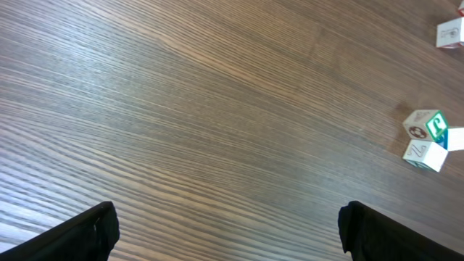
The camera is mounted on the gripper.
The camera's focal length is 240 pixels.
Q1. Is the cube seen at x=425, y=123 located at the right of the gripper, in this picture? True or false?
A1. True

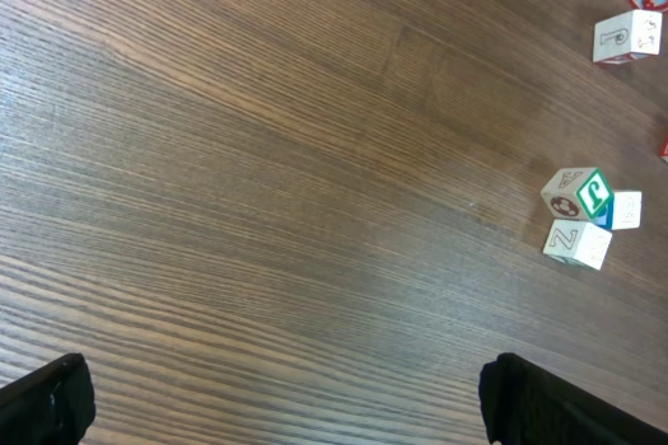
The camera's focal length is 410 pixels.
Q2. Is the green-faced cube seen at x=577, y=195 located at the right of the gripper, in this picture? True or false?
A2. True

